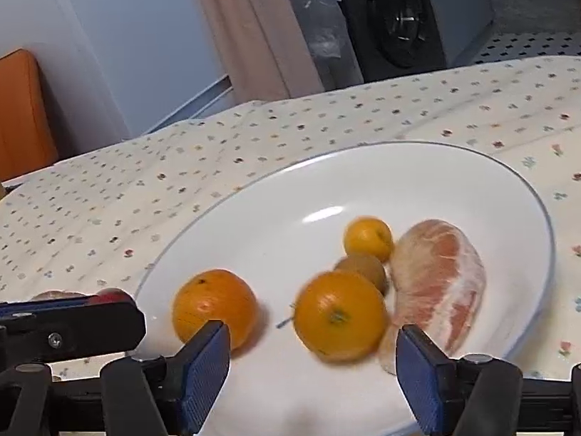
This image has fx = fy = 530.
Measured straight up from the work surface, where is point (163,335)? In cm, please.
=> It's 2.4 centimetres up.
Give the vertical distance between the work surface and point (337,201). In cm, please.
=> It's 1.8 centimetres up.
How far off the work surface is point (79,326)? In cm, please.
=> It's 9.1 centimetres up.
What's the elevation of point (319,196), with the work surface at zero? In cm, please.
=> It's 2.2 centimetres up.
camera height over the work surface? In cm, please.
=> It's 18.2 centimetres up.
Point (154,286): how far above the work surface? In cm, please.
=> It's 3.4 centimetres up.
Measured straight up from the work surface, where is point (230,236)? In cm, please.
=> Its height is 2.3 centimetres.
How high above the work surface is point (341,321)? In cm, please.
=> Its height is 2.8 centimetres.
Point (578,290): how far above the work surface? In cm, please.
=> It's 0.0 centimetres up.
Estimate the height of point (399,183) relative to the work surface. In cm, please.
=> Its height is 2.3 centimetres.
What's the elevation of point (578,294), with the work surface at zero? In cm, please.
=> It's 0.0 centimetres up.
